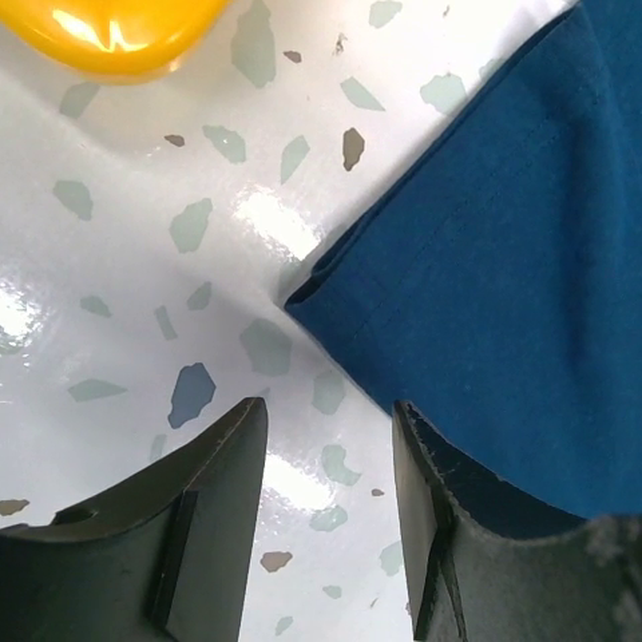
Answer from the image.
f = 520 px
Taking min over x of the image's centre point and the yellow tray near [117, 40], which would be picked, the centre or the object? the object
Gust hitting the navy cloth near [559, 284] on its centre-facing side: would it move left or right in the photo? right
